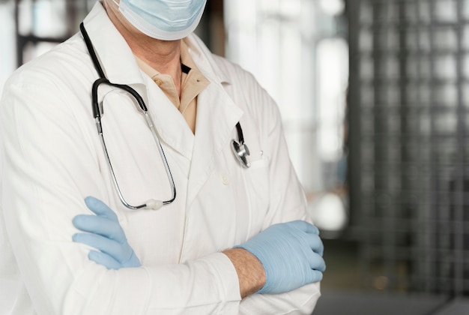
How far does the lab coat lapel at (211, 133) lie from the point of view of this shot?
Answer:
Approximately 1.57 metres
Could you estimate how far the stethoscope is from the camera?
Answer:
Approximately 1.41 metres
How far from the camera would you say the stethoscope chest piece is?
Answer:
Approximately 1.59 metres
